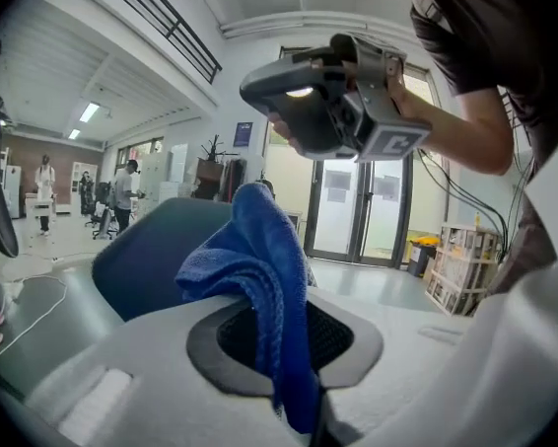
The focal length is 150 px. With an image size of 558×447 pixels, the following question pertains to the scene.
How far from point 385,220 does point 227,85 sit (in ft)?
13.190

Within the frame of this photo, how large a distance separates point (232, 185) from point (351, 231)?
2.017m

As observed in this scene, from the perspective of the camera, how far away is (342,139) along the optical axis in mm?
131

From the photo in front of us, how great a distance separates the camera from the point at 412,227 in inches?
83.12

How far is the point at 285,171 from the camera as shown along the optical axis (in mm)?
2548

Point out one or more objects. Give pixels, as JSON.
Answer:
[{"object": "chair", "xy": [153, 259]}, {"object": "cloth", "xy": [266, 269]}]

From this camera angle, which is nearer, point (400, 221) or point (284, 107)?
point (284, 107)

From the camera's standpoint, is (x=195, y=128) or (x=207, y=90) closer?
(x=207, y=90)

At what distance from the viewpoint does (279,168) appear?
2564 millimetres

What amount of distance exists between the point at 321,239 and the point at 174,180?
2798 millimetres

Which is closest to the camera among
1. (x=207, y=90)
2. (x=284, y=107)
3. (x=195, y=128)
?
(x=284, y=107)

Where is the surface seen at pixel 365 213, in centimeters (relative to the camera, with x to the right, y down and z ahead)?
(142.1, -15.1, 224.3)

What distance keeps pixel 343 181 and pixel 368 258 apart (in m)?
1.385

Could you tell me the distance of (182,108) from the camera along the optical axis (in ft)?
7.765

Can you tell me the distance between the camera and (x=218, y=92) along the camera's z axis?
7.596ft

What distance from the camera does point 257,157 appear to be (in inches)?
83.48

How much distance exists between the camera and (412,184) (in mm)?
2018

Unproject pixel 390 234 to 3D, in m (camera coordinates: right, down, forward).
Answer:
(1.930, 0.211, 2.214)
